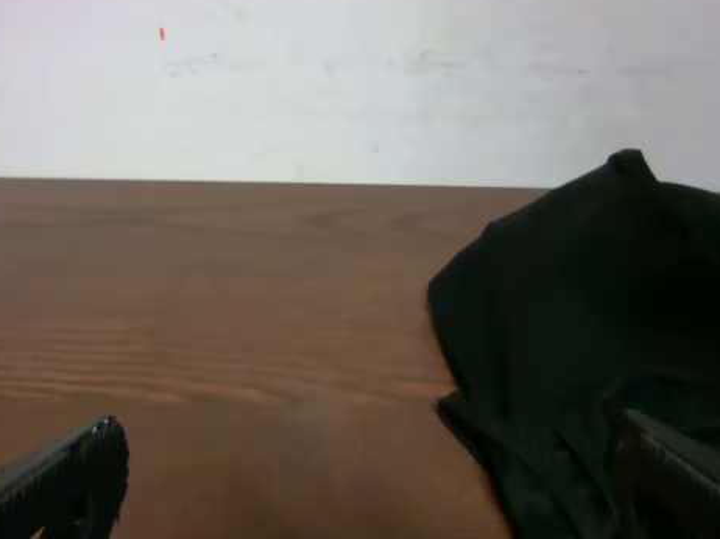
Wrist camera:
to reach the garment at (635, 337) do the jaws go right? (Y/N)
Y
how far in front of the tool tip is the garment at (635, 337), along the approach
0.238 meters
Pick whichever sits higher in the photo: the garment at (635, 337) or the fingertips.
the garment at (635, 337)
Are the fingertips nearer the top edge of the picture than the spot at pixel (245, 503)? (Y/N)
Y
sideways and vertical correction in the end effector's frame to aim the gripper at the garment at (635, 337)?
right by 0.205 meters, down by 0.143 meters
